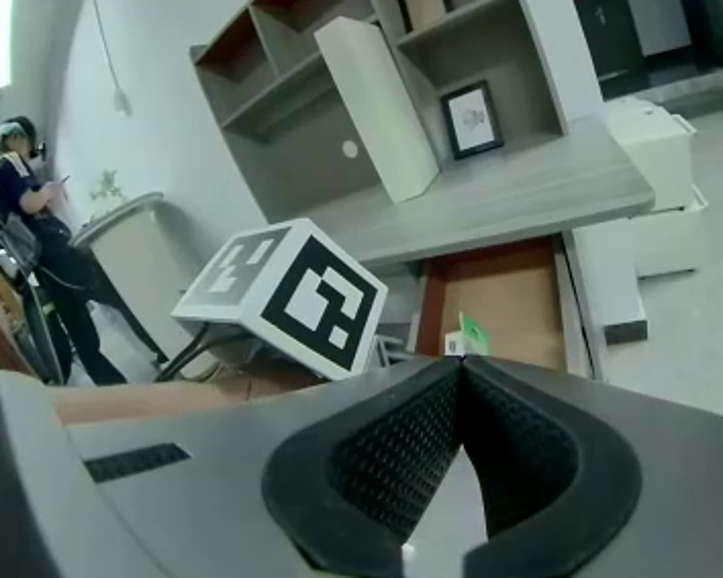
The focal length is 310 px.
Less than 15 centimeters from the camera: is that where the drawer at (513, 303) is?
nope
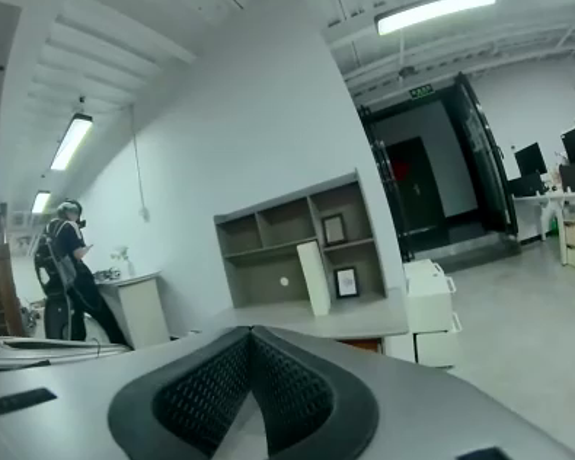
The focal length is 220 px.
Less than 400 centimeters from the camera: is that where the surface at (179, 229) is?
yep
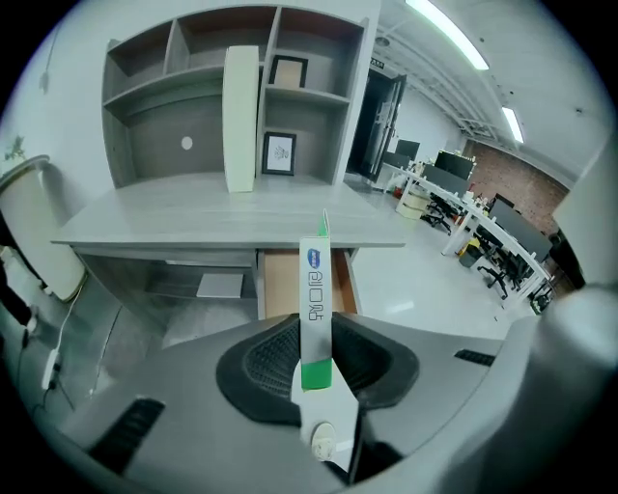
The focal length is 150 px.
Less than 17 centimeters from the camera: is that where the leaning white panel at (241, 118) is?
nope
